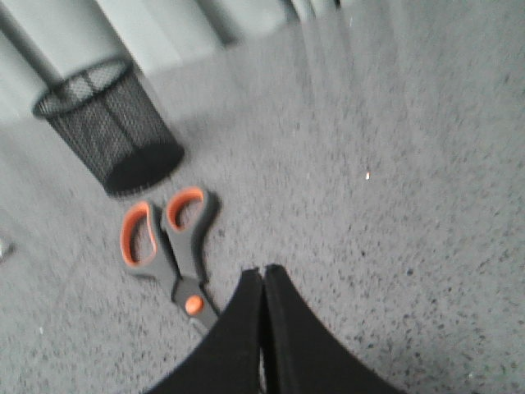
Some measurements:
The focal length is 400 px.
Should you shift left or right to be lined up with the scissors at pixel (174, 263)? Format: JSON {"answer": "left"}
How far forward of the tool tip is the scissors at pixel (174, 263), along the tool axis, in cm? No need to be exact. Format: JSON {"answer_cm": 13}
